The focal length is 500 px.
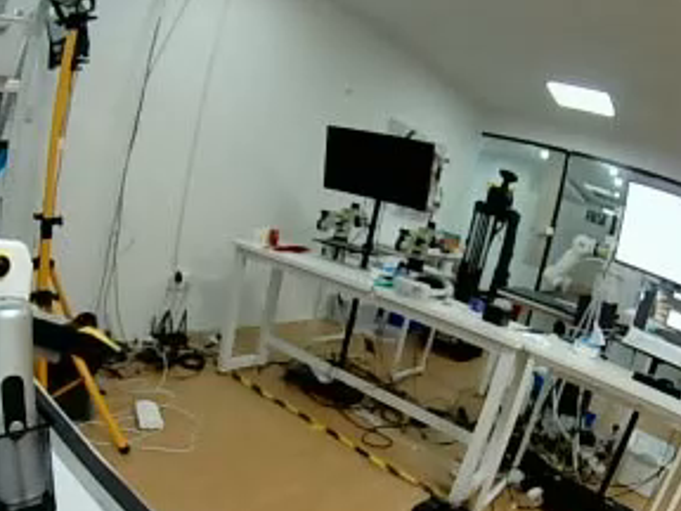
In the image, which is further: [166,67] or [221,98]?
[221,98]

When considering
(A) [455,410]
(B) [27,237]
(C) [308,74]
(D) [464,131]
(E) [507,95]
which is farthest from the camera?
(D) [464,131]

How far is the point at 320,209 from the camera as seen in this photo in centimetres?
394.0

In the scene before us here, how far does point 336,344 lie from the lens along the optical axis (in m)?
3.592

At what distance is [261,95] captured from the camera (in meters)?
3.260

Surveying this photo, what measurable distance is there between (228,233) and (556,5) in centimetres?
270.5

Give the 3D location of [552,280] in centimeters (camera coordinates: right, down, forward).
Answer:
(128.3, 10.2, 284.8)

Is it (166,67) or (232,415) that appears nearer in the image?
(232,415)

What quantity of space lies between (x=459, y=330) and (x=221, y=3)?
97.02 inches

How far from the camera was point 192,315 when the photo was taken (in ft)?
10.216

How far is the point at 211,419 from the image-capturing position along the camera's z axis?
83.67 inches

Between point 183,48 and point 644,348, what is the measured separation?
279.5 cm

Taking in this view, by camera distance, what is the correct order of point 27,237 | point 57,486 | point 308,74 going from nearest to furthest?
point 57,486
point 27,237
point 308,74

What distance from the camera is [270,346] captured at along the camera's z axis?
120.87 inches

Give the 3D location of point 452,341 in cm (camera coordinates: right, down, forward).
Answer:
(97.8, 72.3, 420.9)

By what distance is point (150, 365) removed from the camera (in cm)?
255.9

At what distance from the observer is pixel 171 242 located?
289.7 cm

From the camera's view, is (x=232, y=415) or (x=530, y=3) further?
(x=530, y=3)

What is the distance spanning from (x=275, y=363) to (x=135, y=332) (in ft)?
2.901

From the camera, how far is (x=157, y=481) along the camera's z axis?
1581 mm

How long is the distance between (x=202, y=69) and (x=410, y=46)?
7.560ft

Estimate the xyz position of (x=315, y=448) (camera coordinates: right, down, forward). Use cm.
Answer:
(-10.6, 84.5, 208.0)

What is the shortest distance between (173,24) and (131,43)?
0.309 m
